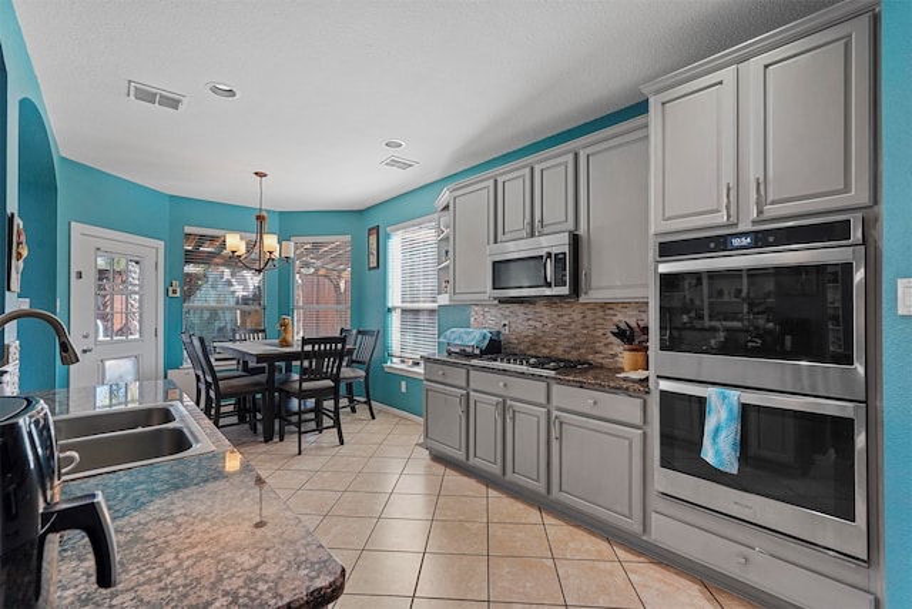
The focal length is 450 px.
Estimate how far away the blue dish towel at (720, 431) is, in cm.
186.7
